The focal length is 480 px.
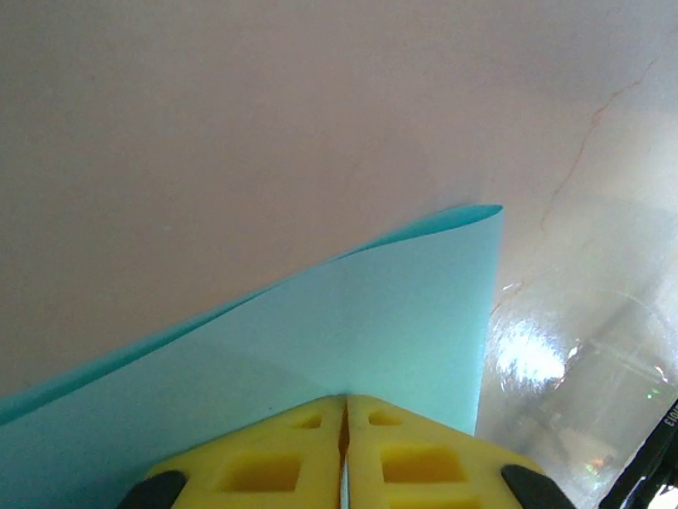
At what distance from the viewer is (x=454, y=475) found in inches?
2.68

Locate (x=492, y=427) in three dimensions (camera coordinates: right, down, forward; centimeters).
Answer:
(4.7, 5.3, 14.5)

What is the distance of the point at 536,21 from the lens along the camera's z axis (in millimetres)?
87

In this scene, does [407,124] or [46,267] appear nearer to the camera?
[46,267]

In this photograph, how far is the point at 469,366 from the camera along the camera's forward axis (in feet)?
0.392

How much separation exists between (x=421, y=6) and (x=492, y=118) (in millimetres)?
29

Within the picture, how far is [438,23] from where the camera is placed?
72 millimetres

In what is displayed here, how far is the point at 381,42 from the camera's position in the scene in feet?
0.219

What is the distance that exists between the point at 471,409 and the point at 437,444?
64 millimetres

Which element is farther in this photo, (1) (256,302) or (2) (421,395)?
(2) (421,395)

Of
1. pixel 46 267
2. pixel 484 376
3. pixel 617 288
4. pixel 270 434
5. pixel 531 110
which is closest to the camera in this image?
pixel 46 267

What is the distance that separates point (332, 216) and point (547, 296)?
0.288ft

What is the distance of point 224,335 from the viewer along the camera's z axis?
6.9 centimetres

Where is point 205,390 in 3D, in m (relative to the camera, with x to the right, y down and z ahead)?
(-0.020, 0.020, 0.070)

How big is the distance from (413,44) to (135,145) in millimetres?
43

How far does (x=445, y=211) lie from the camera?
91 millimetres

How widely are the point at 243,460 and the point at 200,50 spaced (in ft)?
0.188

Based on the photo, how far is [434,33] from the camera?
72mm

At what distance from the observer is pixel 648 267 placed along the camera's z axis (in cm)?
18.7

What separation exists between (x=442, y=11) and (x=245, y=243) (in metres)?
0.046

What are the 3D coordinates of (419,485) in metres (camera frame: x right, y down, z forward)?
(0.010, 0.029, 0.061)

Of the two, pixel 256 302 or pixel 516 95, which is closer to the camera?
pixel 256 302

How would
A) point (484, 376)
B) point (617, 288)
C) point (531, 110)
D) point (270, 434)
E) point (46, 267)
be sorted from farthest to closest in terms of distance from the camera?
1. point (617, 288)
2. point (484, 376)
3. point (531, 110)
4. point (270, 434)
5. point (46, 267)
